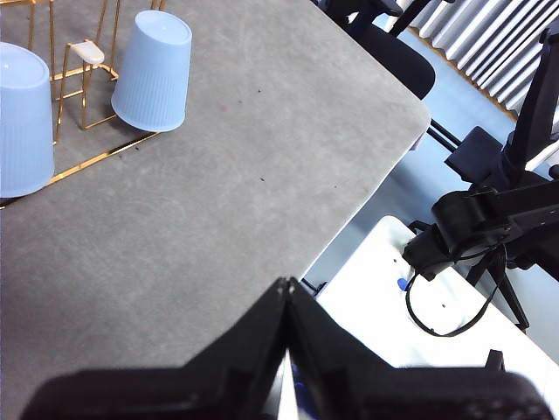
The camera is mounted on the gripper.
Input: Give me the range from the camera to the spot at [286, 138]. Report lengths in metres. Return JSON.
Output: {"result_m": 0.620}
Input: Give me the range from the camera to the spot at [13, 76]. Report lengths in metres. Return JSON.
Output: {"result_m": 0.294}
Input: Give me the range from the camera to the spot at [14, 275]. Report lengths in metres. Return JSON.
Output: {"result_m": 0.355}
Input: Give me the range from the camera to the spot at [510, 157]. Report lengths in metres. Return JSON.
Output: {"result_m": 1.519}
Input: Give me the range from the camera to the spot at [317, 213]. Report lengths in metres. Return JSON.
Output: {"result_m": 0.563}
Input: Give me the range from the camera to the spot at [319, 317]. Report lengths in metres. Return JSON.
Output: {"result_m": 0.100}
